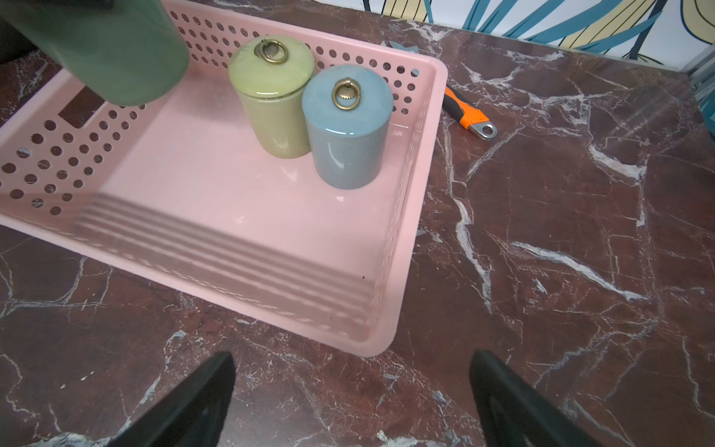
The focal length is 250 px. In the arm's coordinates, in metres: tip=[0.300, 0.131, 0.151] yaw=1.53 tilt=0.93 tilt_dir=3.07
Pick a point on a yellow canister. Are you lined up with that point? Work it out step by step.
Yellow canister: pixel (270, 100)
Where the gripper would land if lowered straight down: (346, 359)
Offset right in the picture ≈ -0.072 m
Offset up in the picture ≈ 0.190 m
Picture right, in the arm's axes = (cos(yaw), sin(yaw)) = (cos(1.53), sin(1.53)) = (0.041, 0.999)
Picture up, in the arm's axes = (-sin(yaw), cos(yaw)) = (-0.999, 0.041)
Move = offset right × picture right + offset up × picture up = -0.072 × (0.041, 0.999) + 0.190 × (-0.999, 0.041) = (-0.193, -0.064) m
Target = tip + move = (0.300, 0.131) + (-0.193, -0.064) = (0.107, 0.067) m
Distance to move = √((-0.193)² + (-0.064)²) = 0.203 m
Lined up (within 0.02 m)? 0.203 ≥ 0.02, so no
